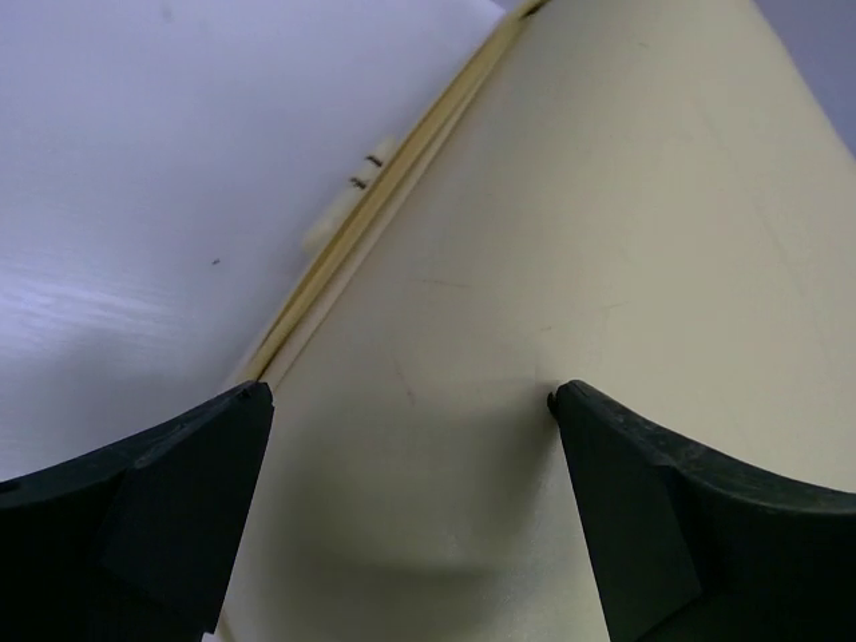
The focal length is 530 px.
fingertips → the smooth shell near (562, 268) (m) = 0.065
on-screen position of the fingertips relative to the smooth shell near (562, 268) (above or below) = below
